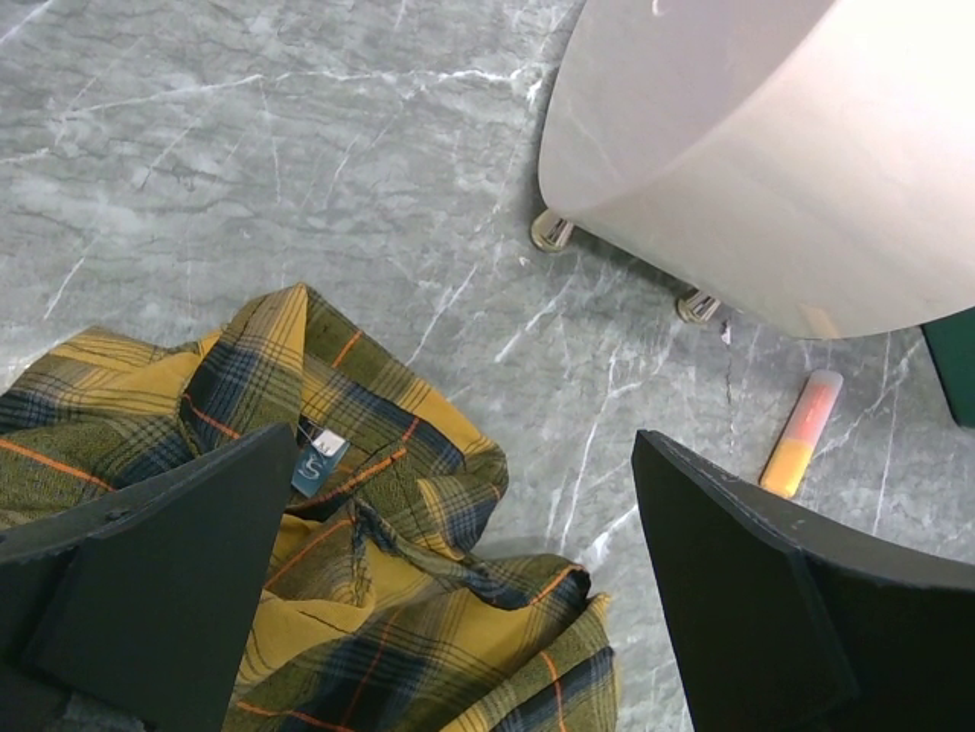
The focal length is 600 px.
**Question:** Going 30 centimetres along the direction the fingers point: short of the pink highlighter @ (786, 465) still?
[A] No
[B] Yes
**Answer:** [A] No

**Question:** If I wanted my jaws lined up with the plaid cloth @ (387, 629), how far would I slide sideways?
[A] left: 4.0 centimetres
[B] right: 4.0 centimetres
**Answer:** [A] left: 4.0 centimetres

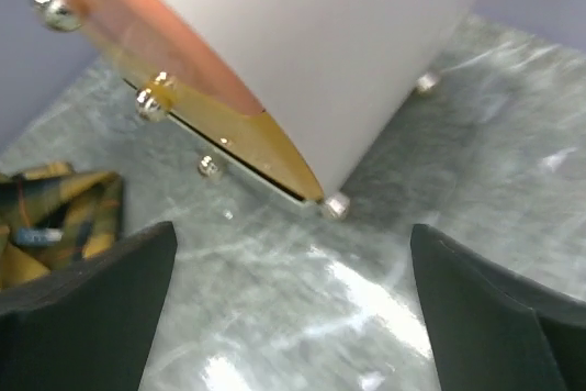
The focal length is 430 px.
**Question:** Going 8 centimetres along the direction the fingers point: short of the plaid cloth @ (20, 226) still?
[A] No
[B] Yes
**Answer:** [B] Yes

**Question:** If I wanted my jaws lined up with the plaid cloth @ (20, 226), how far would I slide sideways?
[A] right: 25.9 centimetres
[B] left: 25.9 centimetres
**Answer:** [B] left: 25.9 centimetres

